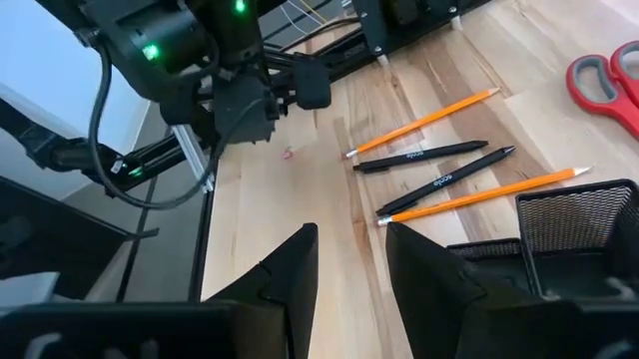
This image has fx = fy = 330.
### Do you know how far the fingertips are from the red-handled scissors?
0.322 meters

### What is the remaining forward travel for the fingers to reach the orange pencil seen at (571, 173)?
0.159 meters

### Relative to the TCP, is the orange pencil seen at (571, 173) off to the right?
yes

